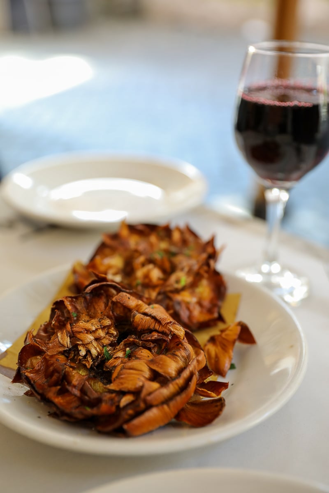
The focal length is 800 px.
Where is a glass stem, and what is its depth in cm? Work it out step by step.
Location: (274, 221)
Endpoints: (269, 263), (276, 188)
Size in pixels = sqrt((276 - 269)^2 + (263 - 188)^2) = 75 px
True size: about 6.9 cm
Distance from the camera = focal length * true size / size in pixels = 800 * 6.9 / 75 = 73.6 cm
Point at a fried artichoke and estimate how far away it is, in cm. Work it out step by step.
Location: (119, 362)
Endpoints: (27, 337), (221, 391)
Size in pixels = sqrt((221 - 27)^2 + (391 - 337)^2) = 201 px
True size: about 12.8 cm
Distance from the camera = focal length * true size / size in pixels = 800 * 12.8 / 201 = 50.9 cm
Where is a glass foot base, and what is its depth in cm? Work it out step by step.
Location: (277, 281)
Endpoints: (239, 268), (308, 293)
Size in pixels = sqrt((308 - 239)^2 + (293 - 268)^2) = 73 px
True size: about 6.5 cm
Distance from the camera = focal length * true size / size in pixels = 800 * 6.5 / 73 = 71.2 cm
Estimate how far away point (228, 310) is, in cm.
62.1
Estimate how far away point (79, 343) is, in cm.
51.6
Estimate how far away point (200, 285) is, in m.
0.621
